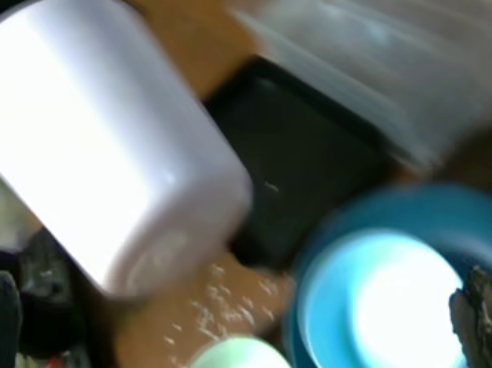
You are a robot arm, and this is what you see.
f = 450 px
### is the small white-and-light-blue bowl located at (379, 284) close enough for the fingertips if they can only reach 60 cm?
yes

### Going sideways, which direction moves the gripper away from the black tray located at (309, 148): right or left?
left

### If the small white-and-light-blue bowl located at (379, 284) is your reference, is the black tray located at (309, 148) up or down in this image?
up

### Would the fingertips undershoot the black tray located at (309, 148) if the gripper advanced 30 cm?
yes

